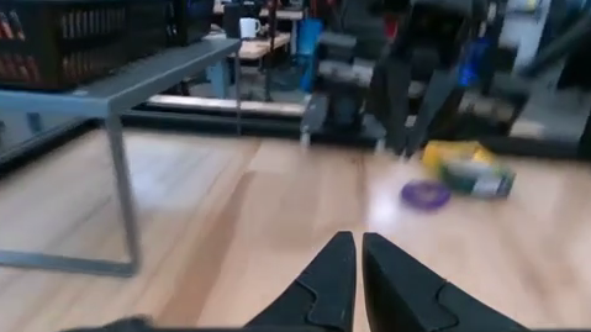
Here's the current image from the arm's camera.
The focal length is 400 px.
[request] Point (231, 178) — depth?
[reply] 467 mm.
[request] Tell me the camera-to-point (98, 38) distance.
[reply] 284 mm.
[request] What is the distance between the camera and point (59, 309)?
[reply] 275 mm.
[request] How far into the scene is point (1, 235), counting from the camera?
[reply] 353 mm.
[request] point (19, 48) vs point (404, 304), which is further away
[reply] Point (19, 48).
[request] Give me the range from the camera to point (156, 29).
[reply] 389 mm.
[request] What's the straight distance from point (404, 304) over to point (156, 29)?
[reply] 387 mm.
